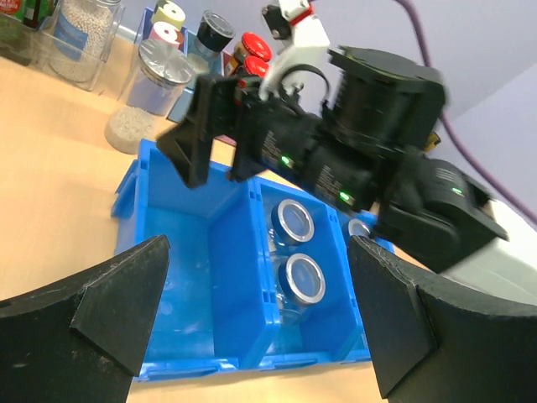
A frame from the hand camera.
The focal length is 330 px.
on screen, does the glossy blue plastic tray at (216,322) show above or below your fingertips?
below
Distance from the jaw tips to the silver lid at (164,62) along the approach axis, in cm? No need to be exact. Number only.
29
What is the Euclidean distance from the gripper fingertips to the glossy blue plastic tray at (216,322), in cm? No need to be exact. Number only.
30
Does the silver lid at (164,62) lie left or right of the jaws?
left
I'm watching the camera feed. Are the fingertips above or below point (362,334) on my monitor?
above
